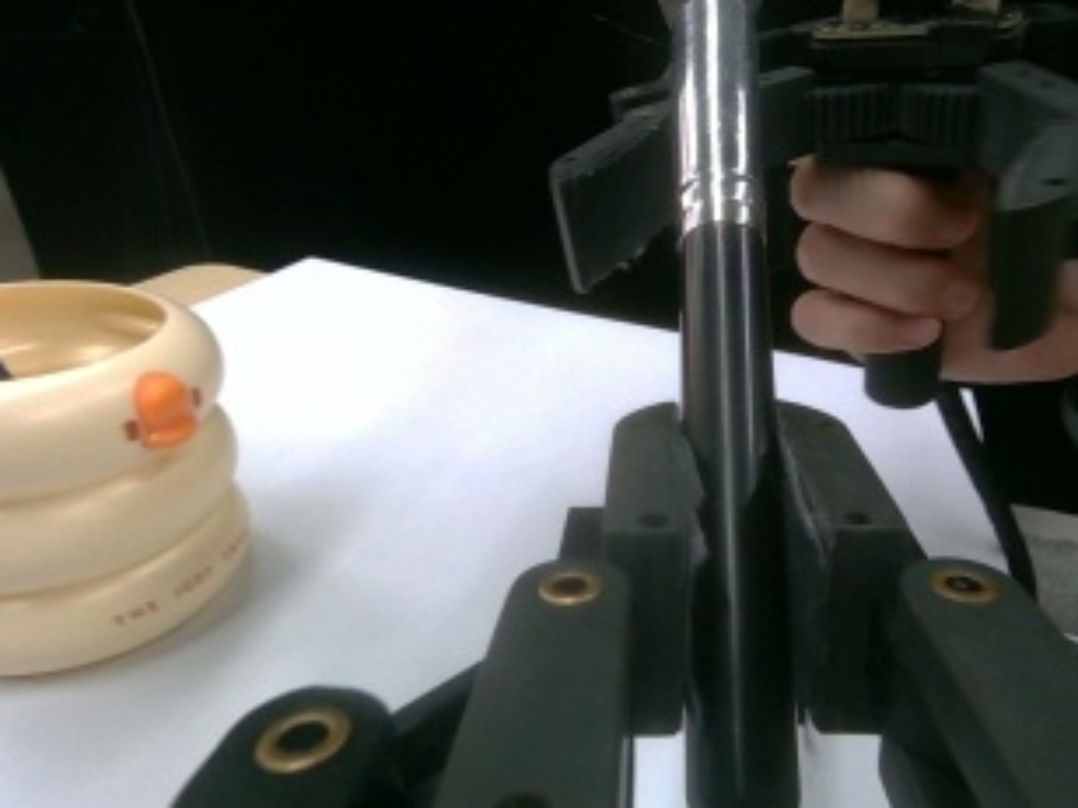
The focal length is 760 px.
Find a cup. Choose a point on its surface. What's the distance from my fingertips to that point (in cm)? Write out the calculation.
Where the fingertips would meet: pixel (716, 470), depth ≈ 11.4 cm
Cup: pixel (75, 498), depth ≈ 21.3 cm
Ahead = object depth − fingertip depth = 21.3 − 11.4 = 9.9 cm
Right of the fingertips ≈ -17.3 cm
Down from the fingertips ≈ 1.5 cm
Distance = √(ahead² + right² + down²) = √(9.9² + (-17.3)² + 1.5²) = 20.0 cm
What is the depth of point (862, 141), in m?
0.203
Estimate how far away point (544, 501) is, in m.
0.346
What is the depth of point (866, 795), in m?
0.233
